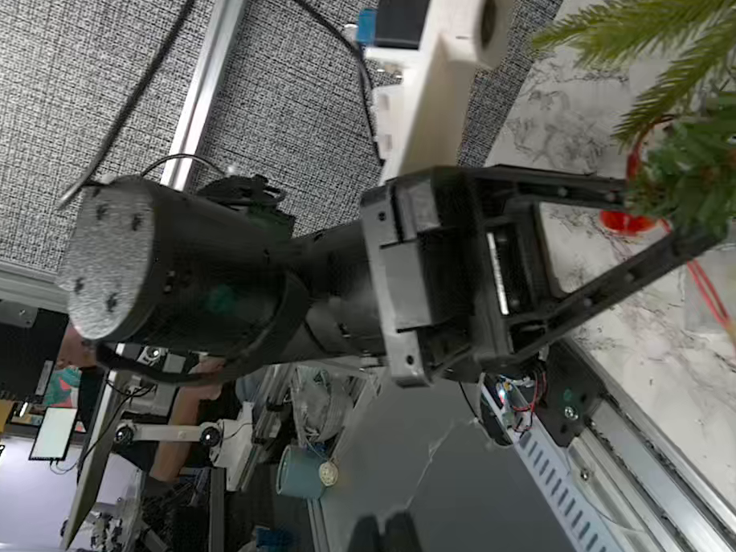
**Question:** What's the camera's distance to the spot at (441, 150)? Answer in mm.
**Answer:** about 217 millimetres

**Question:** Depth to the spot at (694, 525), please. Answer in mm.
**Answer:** about 396 millimetres

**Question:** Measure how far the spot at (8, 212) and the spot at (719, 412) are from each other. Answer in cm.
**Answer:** about 80.3 centimetres

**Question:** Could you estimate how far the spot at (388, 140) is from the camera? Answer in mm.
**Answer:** about 227 millimetres

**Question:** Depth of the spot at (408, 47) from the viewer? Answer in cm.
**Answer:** about 20.2 centimetres

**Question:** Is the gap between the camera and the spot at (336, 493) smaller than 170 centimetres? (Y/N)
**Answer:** Y

